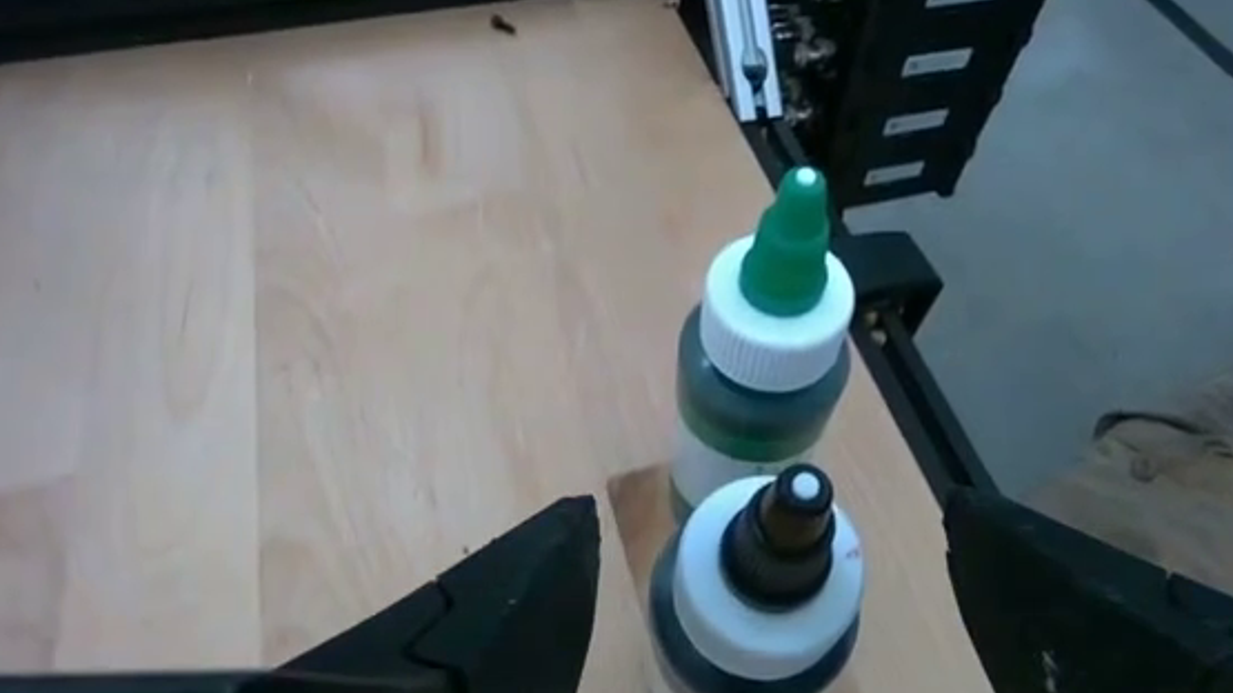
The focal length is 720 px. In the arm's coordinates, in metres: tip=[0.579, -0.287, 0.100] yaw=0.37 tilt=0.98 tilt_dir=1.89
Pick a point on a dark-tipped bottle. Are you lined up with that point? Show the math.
Dark-tipped bottle: pixel (758, 609)
Where the gripper would land if it went straight down: (767, 507)
Gap right in the image ≈ -0.001 m
Gap up in the image ≈ -0.013 m
Image right, in the arm's axes = (cos(yaw), sin(yaw)) = (cos(0.37), sin(0.37)) = (0.932, 0.362)
Image up, in the arm's axes = (-sin(yaw), cos(yaw)) = (-0.362, 0.932)
Move = gap right * image right + gap up * image up = -0.001 * (0.932, 0.362) + (-0.013) * (-0.362, 0.932) = (0.004, -0.012) m
Target = tip + move = (0.579, -0.287) + (0.004, -0.012) = (0.583, -0.299) m
Length of the move = sqrt(0.004^2 + (-0.012)^2) = 0.013 m
Lined up (within 0.02 m)? 0.013 < 0.02, so yes
